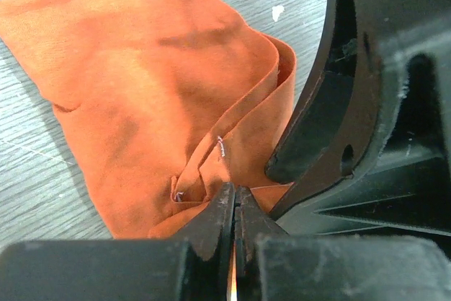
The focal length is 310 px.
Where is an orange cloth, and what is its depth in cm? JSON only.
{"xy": [165, 81], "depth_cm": 14.5}
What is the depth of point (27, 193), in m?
0.124
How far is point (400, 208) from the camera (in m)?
0.105
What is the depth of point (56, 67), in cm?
12.5
